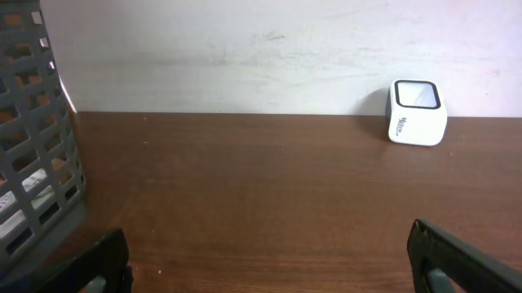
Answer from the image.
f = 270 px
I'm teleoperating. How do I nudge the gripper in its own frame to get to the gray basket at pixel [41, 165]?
The gripper should go 8.7 in to the left, 2.4 in down and 6.2 in forward.
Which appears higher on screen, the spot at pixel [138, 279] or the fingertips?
The fingertips are higher in the 2D image.
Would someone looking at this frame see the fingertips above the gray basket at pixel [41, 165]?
No.
